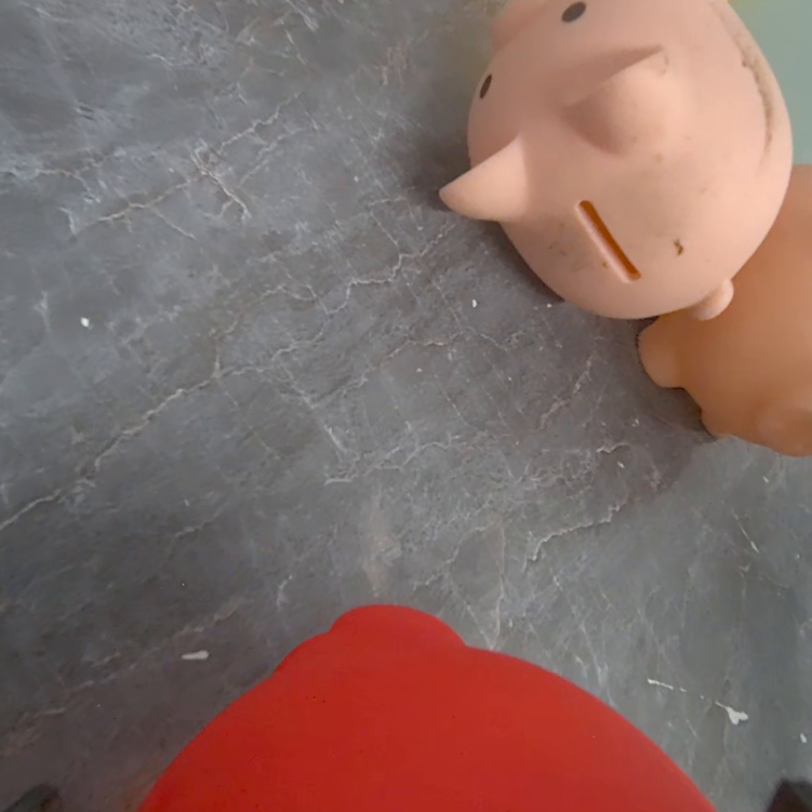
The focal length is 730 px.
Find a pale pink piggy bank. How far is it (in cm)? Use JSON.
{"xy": [626, 177], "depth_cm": 22.3}
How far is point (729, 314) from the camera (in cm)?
28.7
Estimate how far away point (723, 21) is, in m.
0.227
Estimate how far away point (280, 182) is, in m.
0.215
